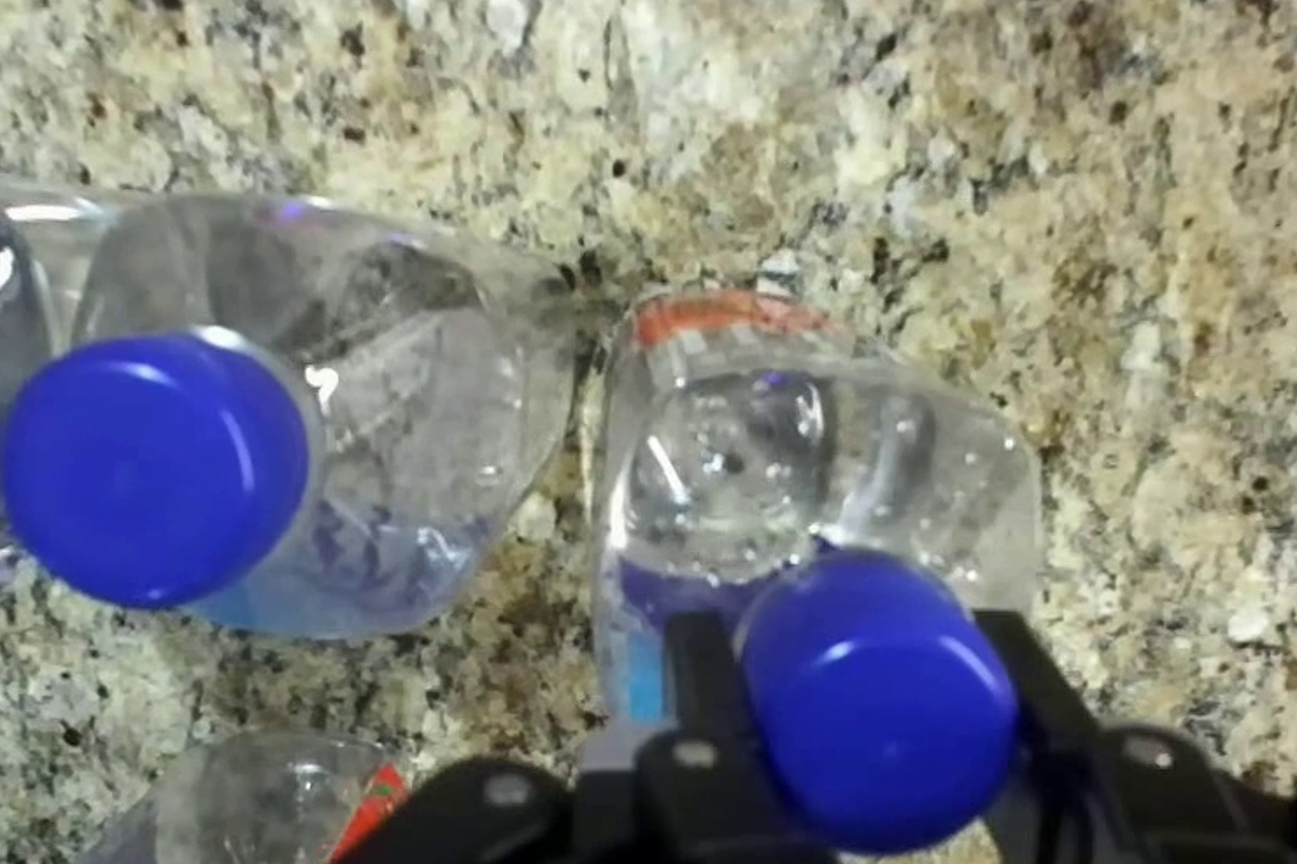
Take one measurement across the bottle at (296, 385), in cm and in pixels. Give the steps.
Actual span ≈ 6.2 cm
Opposite edges: (234, 626), (342, 209)
Span in pixels = sqrt((342 - 234)^2 + (626 - 209)^2) = 431 px
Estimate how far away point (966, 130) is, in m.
0.29
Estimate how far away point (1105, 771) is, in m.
0.12
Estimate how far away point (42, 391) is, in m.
0.14
